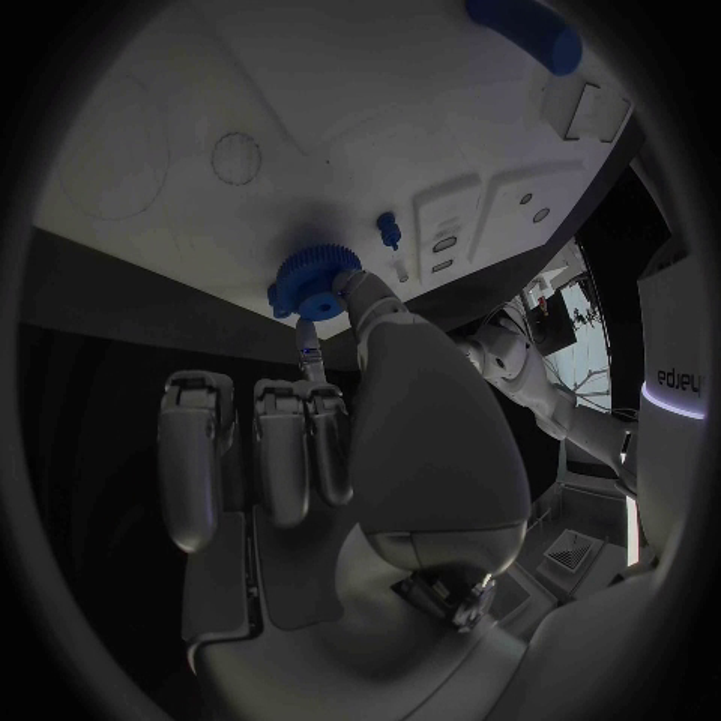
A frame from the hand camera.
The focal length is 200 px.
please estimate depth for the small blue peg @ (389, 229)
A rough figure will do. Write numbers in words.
Thirteen centimetres.
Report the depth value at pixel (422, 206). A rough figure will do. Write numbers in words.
Twelve centimetres.
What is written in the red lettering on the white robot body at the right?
The lettering is dark, not red.
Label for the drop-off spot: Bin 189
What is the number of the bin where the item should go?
Bin 189
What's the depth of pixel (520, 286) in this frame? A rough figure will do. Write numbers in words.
Forty centimetres.
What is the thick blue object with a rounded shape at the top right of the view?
It is a blue cylinder-shaped object, like a thick rod or tube.
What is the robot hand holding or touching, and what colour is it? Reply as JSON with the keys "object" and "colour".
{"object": "gear", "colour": "blue"}
